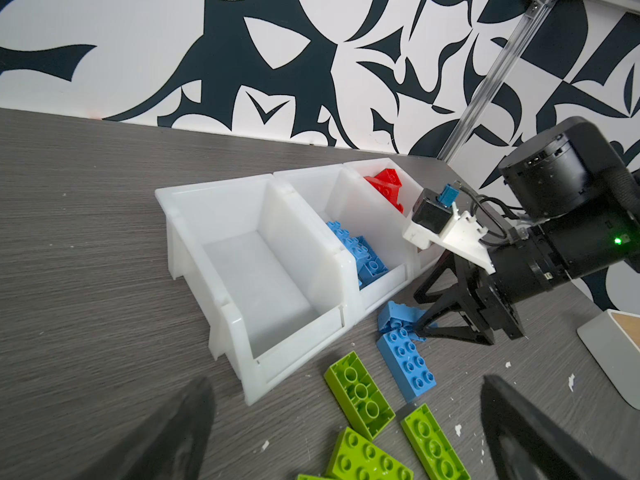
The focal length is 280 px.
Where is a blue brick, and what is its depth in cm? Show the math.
Location: (414, 379)
Endpoints: (390, 372), (419, 355)
Apparent size = √((419 - 390)² + (372 - 355)²) = 34 px
Physical size ≈ 3.6 cm
Distance = focal length · physical size / apparent size = 280 · 3.6 / 34 = 29.6 cm
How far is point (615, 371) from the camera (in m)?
0.427
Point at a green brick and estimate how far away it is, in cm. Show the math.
Location: (365, 406)
Endpoints: (342, 408), (376, 386)
Apparent size = √((376 - 342)² + (408 - 386)²) = 40 px
Physical size ≈ 3.7 cm
Distance = focal length · physical size / apparent size = 280 · 3.7 / 40 = 25.9 cm
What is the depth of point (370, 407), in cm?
25.1
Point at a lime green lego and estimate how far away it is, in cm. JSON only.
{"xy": [368, 471], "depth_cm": 21.1}
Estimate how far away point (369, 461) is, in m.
0.218
